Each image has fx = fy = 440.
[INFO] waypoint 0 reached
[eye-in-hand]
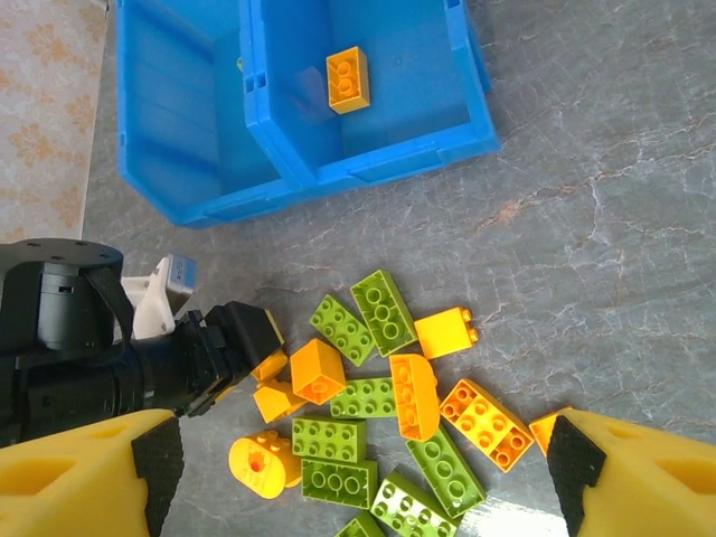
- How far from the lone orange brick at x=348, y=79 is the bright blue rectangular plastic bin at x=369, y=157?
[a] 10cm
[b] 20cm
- [a] 10cm
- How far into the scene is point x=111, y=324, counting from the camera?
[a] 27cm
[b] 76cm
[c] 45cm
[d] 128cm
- [a] 27cm
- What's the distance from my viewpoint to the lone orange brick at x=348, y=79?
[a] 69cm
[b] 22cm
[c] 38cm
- [c] 38cm
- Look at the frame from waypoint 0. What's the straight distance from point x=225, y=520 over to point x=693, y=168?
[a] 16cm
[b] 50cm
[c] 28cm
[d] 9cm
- [b] 50cm
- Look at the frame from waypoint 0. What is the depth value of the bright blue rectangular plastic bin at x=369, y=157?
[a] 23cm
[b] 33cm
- [b] 33cm
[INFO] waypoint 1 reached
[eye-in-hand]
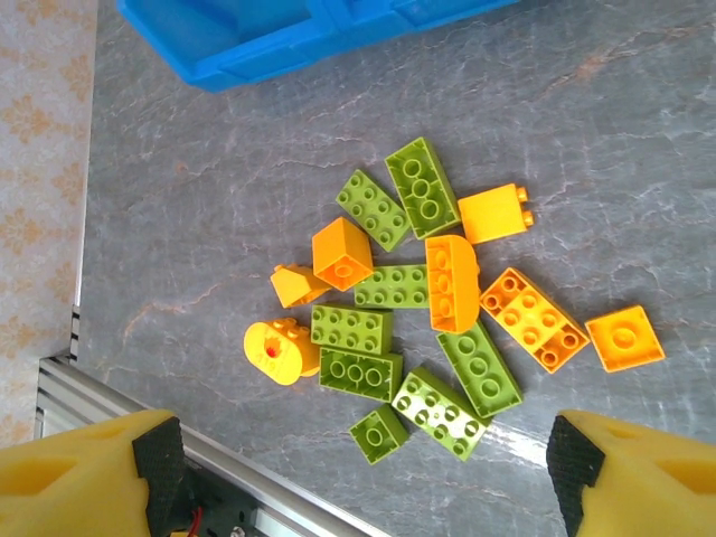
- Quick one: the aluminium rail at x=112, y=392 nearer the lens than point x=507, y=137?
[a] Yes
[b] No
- [b] No
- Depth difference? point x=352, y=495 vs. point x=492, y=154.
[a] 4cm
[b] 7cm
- [b] 7cm
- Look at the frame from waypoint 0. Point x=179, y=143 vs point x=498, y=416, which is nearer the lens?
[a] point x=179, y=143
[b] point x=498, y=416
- [b] point x=498, y=416
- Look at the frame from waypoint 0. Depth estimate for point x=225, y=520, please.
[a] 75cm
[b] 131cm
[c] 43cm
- [c] 43cm
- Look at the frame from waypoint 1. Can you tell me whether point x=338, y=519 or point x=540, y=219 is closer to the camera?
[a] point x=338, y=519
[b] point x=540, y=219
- [b] point x=540, y=219
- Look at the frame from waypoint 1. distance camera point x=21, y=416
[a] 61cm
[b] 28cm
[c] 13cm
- [a] 61cm
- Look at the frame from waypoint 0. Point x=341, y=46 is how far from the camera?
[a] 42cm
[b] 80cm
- [a] 42cm
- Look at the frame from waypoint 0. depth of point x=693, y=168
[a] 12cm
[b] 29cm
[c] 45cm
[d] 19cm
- [b] 29cm
